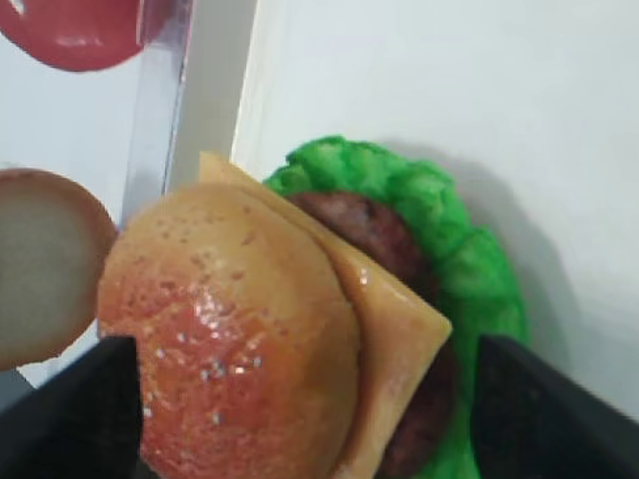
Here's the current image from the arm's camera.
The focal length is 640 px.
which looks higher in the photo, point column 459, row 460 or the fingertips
the fingertips
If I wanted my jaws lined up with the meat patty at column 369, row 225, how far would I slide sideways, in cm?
1.7 centimeters to the right
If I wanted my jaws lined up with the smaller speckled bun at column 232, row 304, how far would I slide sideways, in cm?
1.7 centimeters to the left
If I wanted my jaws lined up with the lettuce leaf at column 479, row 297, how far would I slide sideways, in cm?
4.7 centimeters to the right
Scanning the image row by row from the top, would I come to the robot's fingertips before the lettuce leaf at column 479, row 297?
no
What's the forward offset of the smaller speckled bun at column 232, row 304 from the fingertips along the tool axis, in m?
approximately 0.030 meters
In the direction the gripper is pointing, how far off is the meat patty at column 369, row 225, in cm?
approximately 4.9 centimeters
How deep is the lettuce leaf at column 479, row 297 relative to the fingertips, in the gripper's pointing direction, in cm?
approximately 4.9 centimeters
